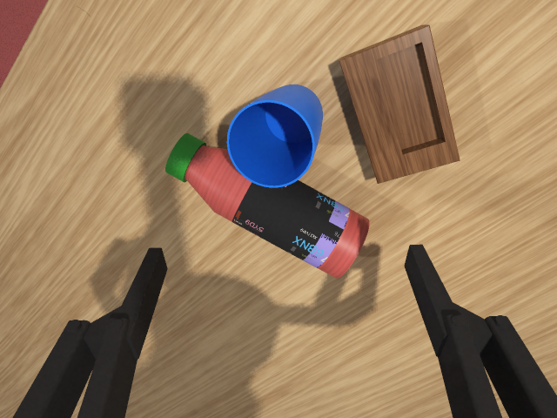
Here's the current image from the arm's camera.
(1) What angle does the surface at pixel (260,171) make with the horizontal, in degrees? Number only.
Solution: 89
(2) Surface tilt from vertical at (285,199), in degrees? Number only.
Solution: 46
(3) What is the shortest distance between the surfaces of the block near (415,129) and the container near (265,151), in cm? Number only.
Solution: 1.9
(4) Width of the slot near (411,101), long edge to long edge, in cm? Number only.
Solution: 2.4
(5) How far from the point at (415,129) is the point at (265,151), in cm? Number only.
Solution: 9.0
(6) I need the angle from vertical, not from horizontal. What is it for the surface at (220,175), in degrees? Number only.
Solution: 55
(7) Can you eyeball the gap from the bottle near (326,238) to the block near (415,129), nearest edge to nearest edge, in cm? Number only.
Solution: 2.6
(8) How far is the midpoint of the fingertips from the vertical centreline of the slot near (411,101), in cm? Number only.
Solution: 7.9
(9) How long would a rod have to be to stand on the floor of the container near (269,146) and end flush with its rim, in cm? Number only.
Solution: 7.1
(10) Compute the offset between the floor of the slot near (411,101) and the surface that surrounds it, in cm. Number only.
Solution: 1.0
